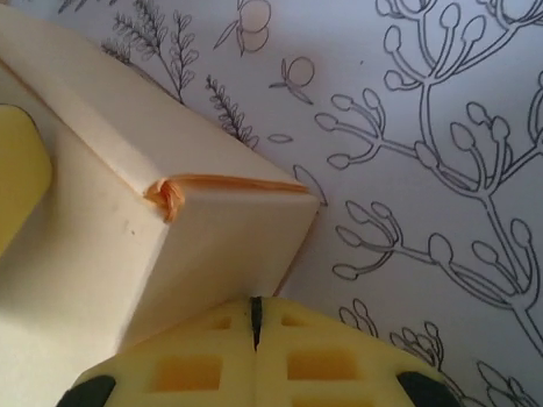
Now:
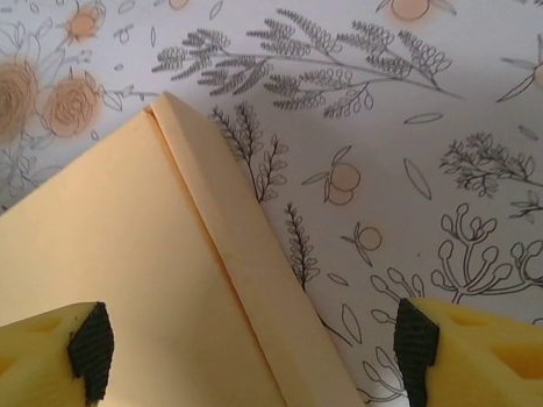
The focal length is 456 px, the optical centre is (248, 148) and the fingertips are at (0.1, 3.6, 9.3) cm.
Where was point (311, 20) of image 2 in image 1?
out of view
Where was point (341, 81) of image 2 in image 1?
out of view
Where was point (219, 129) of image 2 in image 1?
[124, 35]
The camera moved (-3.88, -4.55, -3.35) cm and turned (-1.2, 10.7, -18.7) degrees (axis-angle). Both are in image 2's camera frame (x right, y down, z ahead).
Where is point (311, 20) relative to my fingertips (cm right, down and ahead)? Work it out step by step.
Match in image 1: out of view, so can't triangulate
Depth ≈ 16.0 cm
Right of the camera = (x - centre x) · depth / focal length = (311 - 248) · 16.0 / 456 = 2.2 cm
Down from the camera = (y - centre y) · depth / focal length = (20 - 148) · 16.0 / 456 = -4.5 cm
Offset = (right, down, depth) - fingertips = (2.2, -4.5, 16.0) - (0.1, 3.6, 9.3) = (2.1, -8.1, 6.7) cm
If I closed now, would that point be between the fingertips? no
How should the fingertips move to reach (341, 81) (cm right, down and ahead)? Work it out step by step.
Match in image 1: out of view, so can't triangulate
Depth ≈ 15.1 cm
Right of the camera = (x - centre x) · depth / focal length = (341 - 248) · 15.1 / 456 = 3.1 cm
Down from the camera = (y - centre y) · depth / focal length = (81 - 148) · 15.1 / 456 = -2.2 cm
Offset = (right, down, depth) - fingertips = (3.1, -2.2, 15.1) - (0.1, 3.6, 9.3) = (3.0, -5.8, 5.8) cm
If I closed now, would that point be between the fingertips? no
